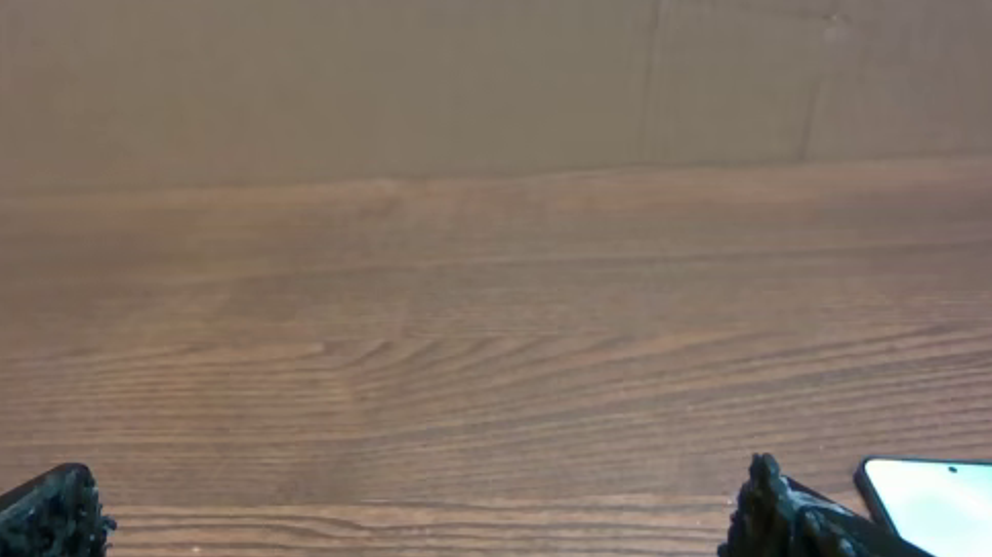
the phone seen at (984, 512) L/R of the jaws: Right
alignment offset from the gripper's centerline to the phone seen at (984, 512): Right by 22.6 cm, down by 13.4 cm
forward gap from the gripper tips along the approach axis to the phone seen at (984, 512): 12.6 cm
